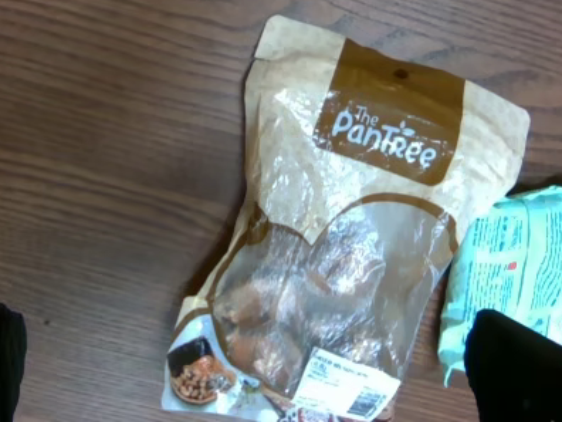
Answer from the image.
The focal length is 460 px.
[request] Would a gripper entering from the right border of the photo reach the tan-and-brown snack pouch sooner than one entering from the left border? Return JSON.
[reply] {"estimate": "yes"}
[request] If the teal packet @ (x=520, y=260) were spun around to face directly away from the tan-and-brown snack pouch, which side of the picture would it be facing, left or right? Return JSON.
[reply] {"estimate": "right"}
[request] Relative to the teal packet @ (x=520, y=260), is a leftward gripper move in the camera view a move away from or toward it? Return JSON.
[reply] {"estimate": "away from"}
